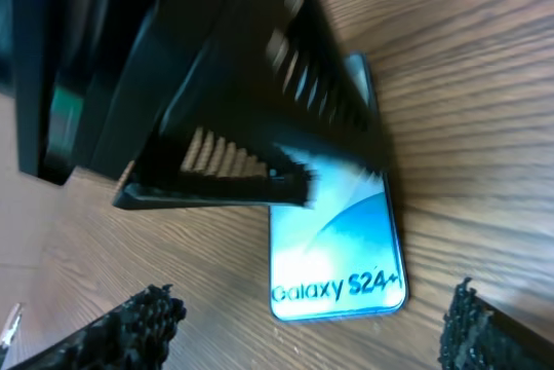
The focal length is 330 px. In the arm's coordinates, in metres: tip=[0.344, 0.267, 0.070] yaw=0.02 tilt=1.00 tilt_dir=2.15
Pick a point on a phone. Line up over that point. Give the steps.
Phone: at (335, 260)
Spot straight below the gripper: (425, 308)
Error right in the image ≈ -0.045 m
Error up in the image ≈ 0.024 m
Image right, in the arm's axes = (cos(yaw), sin(yaw)) = (cos(0.02), sin(0.02)) = (1.000, 0.020)
Image up, in the arm's axes = (-sin(yaw), cos(yaw)) = (-0.020, 1.000)
Move = error right × image right + error up × image up = -0.045 × (1.000, 0.020) + 0.024 × (-0.020, 1.000) = (-0.045, 0.023) m
Target = tip + move = (0.344, 0.267) + (-0.045, 0.023) = (0.299, 0.290) m
Distance to move = √((-0.045)² + 0.023²) = 0.051 m
Lined up before moving (within 0.02 m)? 0.051 ≥ 0.02, so no
